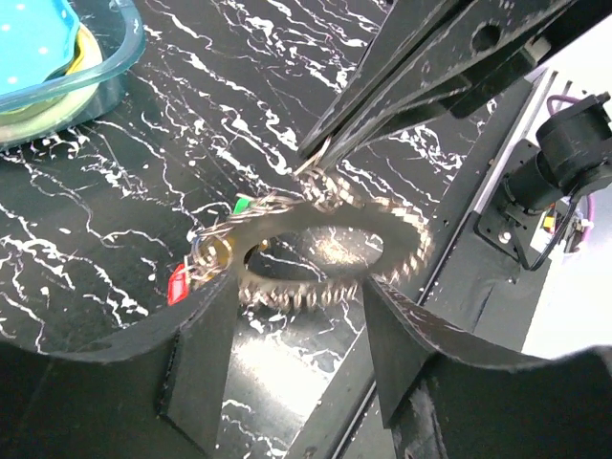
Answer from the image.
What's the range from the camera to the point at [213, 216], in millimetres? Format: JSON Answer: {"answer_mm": 396}
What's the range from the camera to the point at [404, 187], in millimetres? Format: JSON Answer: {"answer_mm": 470}
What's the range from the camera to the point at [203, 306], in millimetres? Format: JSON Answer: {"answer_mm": 102}
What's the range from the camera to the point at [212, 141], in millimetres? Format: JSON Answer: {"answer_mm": 434}
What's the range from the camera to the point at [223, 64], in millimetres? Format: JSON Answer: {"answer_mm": 485}
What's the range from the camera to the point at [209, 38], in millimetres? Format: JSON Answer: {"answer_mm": 499}
